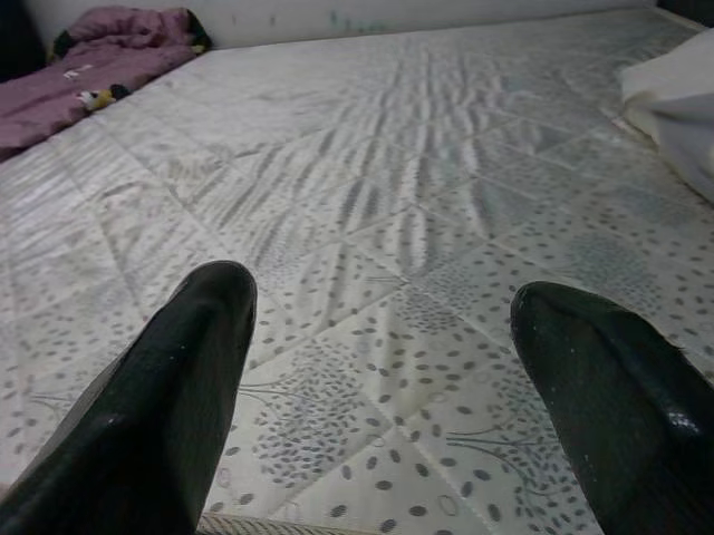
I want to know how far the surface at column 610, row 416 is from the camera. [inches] 2.7 in.
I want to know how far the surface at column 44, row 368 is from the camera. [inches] 14.2 in.
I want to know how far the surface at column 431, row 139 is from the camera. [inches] 25.3 in.
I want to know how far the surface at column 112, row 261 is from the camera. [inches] 18.8 in.
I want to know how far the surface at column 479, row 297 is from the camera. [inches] 14.5 in.
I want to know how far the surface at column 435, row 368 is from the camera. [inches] 12.3 in.
